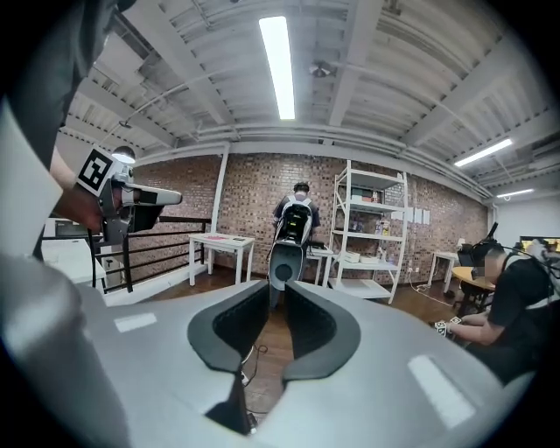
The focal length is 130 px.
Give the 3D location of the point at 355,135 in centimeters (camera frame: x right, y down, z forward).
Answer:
(122.2, -143.8, 175.5)

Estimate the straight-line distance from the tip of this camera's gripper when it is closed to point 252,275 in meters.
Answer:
2.434

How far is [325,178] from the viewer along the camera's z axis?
85.48 inches

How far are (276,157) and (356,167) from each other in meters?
1.491

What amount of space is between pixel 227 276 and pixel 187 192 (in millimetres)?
2013

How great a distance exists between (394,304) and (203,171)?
4203mm

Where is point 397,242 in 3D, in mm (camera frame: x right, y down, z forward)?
(2184, 357, 1992)

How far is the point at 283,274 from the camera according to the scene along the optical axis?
4.055 ft

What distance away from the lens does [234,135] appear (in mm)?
2020

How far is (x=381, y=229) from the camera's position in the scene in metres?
1.557

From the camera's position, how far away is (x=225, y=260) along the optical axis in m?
2.404

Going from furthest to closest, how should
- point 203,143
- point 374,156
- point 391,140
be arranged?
point 203,143, point 374,156, point 391,140

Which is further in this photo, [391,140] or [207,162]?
[207,162]

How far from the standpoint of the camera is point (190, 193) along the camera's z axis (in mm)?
2572

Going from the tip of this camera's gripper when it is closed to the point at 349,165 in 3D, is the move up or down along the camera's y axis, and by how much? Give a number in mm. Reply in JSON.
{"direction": "up", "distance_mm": 810}

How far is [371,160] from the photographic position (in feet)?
6.769

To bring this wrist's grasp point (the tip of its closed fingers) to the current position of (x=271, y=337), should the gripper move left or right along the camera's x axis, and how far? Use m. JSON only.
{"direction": "left", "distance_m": 0.072}

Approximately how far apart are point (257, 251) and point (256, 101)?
2.518 metres

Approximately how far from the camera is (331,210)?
7.084ft

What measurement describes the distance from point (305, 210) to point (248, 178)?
159.2 cm

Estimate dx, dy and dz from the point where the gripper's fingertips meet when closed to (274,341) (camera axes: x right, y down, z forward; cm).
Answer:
(-4.6, 98.1, 83.1)

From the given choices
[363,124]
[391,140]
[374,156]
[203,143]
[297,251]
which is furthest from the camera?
[203,143]

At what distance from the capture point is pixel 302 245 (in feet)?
4.063

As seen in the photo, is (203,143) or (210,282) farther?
(203,143)

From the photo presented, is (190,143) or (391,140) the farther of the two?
(190,143)

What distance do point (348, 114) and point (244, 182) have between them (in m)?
2.165

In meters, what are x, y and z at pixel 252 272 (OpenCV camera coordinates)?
(-0.512, 0.898, 2.328)
